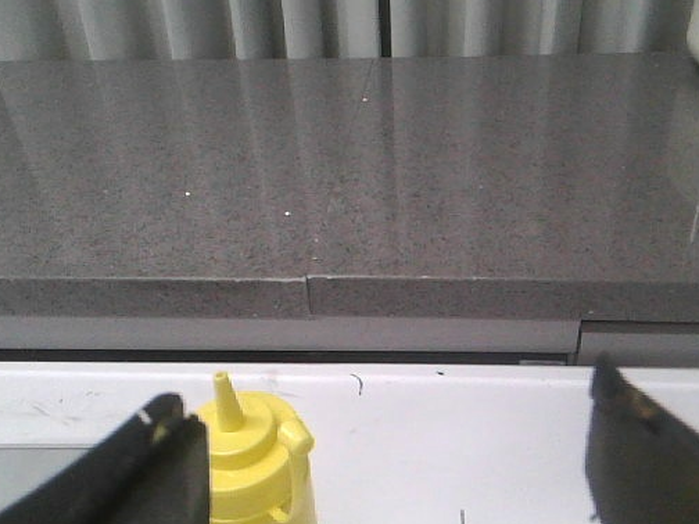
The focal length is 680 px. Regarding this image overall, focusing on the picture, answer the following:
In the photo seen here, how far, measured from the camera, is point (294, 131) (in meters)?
0.813

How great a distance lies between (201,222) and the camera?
0.637 metres

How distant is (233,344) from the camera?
0.608m

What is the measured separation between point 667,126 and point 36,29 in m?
0.986

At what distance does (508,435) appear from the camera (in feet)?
1.712

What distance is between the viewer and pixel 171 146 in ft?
2.592

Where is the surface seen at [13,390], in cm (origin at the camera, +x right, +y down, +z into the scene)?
(-28.6, 10.9, 60.2)

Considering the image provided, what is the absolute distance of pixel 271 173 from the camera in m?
0.717

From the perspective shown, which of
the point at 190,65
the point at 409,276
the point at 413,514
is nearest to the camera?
the point at 413,514

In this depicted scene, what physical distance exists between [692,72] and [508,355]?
585mm

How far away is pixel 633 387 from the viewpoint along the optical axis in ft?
0.344

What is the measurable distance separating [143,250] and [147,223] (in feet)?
0.150

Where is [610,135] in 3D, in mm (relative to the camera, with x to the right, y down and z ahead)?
(294, -143, 757)

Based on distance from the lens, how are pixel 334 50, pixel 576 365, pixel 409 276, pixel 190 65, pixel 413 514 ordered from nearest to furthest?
pixel 413 514 → pixel 409 276 → pixel 576 365 → pixel 190 65 → pixel 334 50

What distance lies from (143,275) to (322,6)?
0.668 m

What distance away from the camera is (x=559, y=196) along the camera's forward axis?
0.643 metres

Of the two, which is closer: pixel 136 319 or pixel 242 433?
pixel 242 433

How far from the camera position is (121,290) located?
573 mm

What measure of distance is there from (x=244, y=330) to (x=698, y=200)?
0.429m

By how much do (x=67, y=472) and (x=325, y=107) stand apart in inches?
32.24

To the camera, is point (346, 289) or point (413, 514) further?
point (346, 289)

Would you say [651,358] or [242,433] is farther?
[651,358]

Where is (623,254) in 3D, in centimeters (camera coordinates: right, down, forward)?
(22.4, -0.6, 55.2)
